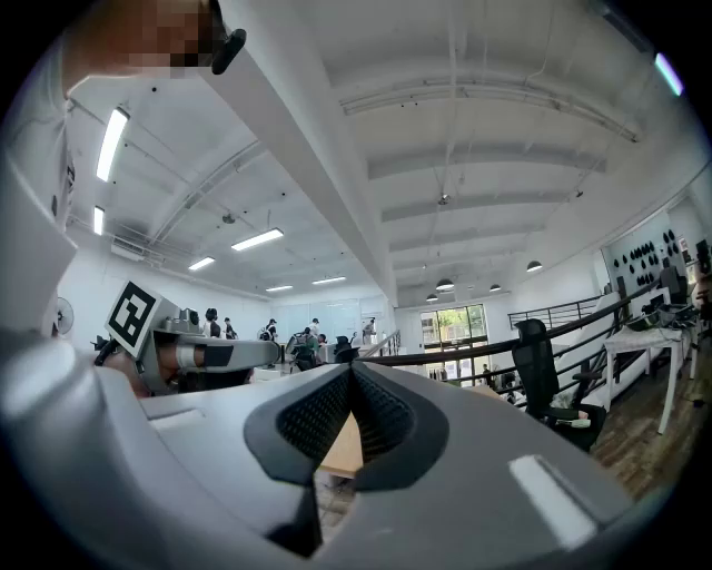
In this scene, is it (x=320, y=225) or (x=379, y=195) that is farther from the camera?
(x=320, y=225)

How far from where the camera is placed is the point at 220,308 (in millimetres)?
5001

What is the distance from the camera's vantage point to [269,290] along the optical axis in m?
6.201

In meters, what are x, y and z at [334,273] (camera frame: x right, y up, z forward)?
(-0.766, 0.371, 6.168)

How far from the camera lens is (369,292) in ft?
19.900

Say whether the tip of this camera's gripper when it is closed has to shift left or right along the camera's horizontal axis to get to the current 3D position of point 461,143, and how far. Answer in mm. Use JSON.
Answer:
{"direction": "right", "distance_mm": 1597}

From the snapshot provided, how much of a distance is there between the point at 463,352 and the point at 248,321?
6935 mm

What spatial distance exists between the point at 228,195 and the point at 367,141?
8.585ft

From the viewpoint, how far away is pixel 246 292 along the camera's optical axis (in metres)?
5.696

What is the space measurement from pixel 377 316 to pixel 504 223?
503.4cm

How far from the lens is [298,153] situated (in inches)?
29.32

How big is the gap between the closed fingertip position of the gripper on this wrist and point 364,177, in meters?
2.654

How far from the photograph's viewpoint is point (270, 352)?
0.514ft

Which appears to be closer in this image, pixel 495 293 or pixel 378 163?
pixel 378 163

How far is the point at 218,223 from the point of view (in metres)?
3.150

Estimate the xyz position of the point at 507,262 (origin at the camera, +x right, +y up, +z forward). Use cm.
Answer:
(635.3, 88.0, 554.6)

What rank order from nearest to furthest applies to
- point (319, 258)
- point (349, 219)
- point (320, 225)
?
1. point (349, 219)
2. point (320, 225)
3. point (319, 258)

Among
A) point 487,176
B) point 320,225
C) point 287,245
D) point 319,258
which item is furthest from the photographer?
point 319,258

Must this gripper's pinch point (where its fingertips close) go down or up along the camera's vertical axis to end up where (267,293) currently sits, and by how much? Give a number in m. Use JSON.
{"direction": "down", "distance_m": 0.349}

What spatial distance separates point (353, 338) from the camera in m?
5.618

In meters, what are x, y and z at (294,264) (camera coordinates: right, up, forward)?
(-2.193, 0.684, 5.853)

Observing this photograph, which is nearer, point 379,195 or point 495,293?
point 379,195

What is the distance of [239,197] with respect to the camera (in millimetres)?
2614

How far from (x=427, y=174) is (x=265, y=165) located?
270.5 cm

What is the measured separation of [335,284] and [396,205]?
3730 mm

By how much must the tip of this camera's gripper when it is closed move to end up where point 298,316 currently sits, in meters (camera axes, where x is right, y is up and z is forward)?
(-2.117, -1.208, 5.997)

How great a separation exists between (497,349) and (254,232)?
487.6 cm
